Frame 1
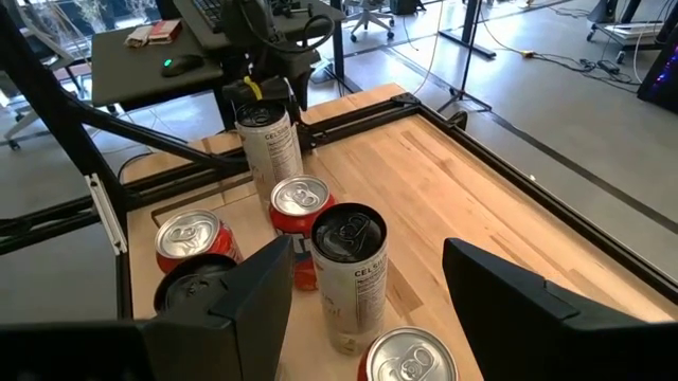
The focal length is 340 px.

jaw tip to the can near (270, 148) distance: 28.1 cm
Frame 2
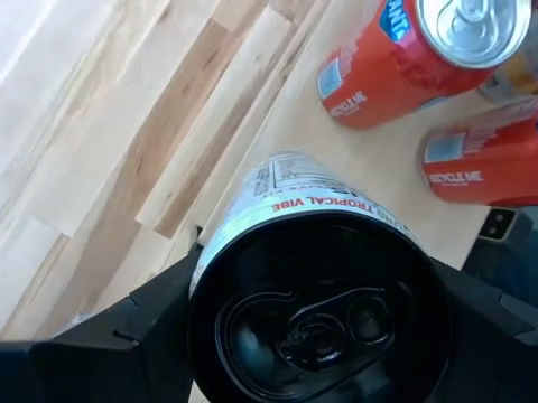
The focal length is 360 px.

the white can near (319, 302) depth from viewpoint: 7.9 cm
